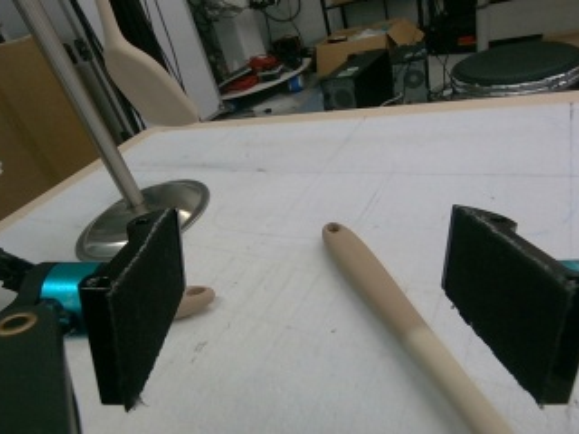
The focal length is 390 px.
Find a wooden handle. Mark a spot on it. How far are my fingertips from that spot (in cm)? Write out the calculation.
Where the fingertips would meet: pixel (304, 239), depth ~ 11.2 cm
Wooden handle: pixel (359, 266), depth ~ 23.8 cm
Forward = object depth - fingertip depth = 23.8 - 11.2 = 12.6 cm
Right of the fingertips ~ 4.3 cm
Down from the fingertips ~ 2.4 cm
Total distance = sqrt(forward**2 + right**2 + down**2) = sqrt(12.6**2 + 4.3**2 + 2.4**2) = 13.5 cm
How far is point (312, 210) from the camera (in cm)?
33.4
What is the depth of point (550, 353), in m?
0.07
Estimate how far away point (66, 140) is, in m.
1.98
